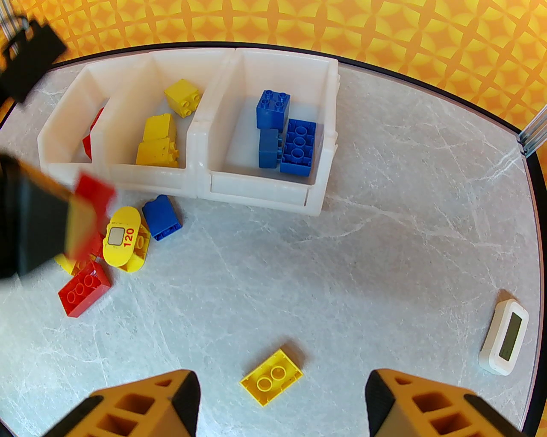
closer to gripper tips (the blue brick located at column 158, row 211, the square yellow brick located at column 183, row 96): blue brick
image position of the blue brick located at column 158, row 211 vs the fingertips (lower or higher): higher
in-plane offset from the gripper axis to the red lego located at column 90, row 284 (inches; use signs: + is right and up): -7.8, -3.0
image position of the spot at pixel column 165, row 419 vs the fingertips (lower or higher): lower
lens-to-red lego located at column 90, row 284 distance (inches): 9.8
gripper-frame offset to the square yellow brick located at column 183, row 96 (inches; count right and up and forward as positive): -4.6, 3.7, 11.7
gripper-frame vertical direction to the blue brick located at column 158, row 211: down
